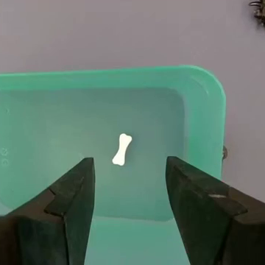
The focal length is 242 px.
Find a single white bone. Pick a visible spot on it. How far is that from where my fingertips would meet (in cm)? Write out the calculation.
Where the fingertips would meet: pixel (129, 173), depth: about 10.9 cm
Single white bone: pixel (123, 149), depth: about 19.2 cm
Ahead = object depth - fingertip depth = 19.2 - 10.9 = 8.3 cm
Right of the fingertips: about 0.3 cm
Down from the fingertips: about -0.5 cm
Total distance = sqrt(ahead^2 + right^2 + down^2) = sqrt(8.3^2 + 0.3^2 + (-0.5)^2) = 8.3 cm
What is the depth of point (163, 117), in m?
0.18
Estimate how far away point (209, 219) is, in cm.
7.0
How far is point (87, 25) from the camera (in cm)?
18.6
